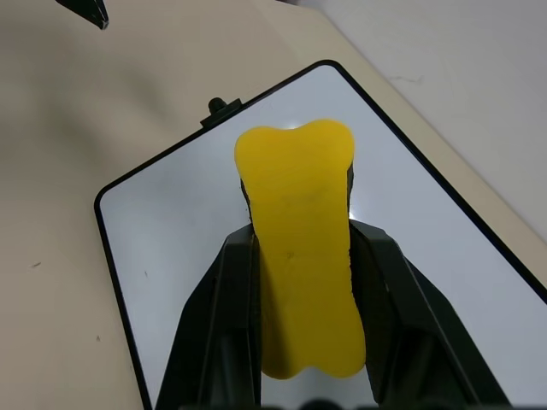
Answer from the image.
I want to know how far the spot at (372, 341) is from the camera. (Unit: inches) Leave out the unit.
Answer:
3.0
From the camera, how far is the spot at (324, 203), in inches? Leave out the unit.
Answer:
3.3
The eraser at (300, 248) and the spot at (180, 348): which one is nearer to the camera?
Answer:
spot at (180, 348)
